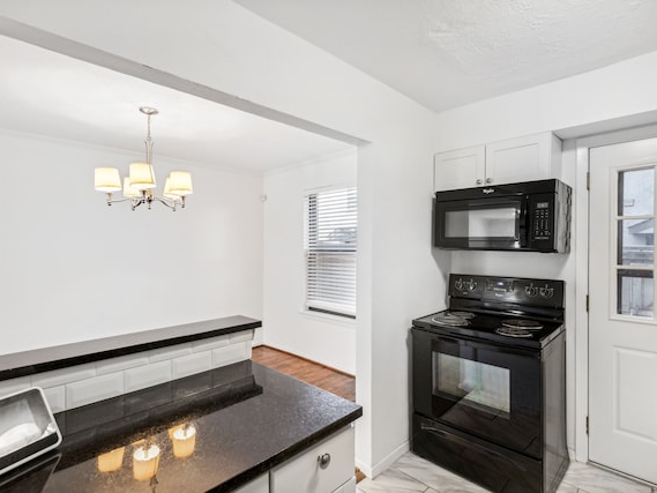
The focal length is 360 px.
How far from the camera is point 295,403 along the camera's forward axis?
119 centimetres

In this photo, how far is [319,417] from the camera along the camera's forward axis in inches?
43.2

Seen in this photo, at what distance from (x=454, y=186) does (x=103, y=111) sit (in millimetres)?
2740

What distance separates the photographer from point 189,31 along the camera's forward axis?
1.36m

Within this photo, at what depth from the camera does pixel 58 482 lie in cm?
79

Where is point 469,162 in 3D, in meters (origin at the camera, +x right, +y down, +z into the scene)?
(0.99, -0.59, 2.50)

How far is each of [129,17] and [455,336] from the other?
2.19 meters

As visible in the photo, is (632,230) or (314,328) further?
(314,328)

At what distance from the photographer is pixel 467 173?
251 cm

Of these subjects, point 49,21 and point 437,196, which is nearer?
point 49,21

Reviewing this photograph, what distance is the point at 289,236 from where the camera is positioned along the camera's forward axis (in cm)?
481

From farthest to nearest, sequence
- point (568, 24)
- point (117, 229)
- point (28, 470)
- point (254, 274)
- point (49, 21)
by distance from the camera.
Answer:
point (254, 274)
point (117, 229)
point (568, 24)
point (49, 21)
point (28, 470)

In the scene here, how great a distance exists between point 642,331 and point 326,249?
2.94 metres

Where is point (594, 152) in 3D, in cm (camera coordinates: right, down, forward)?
(170, -60, 229)

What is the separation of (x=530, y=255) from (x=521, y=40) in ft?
4.55

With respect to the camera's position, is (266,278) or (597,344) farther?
(266,278)

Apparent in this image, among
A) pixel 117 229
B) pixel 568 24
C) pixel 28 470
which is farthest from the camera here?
pixel 117 229

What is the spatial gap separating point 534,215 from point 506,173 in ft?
1.28

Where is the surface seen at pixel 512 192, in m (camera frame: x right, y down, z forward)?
(1.11, -0.33, 2.16)

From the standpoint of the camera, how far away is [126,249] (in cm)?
395

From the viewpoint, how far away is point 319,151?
4031 millimetres

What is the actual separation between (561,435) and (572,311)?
786mm

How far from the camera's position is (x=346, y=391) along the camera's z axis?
3.63 m
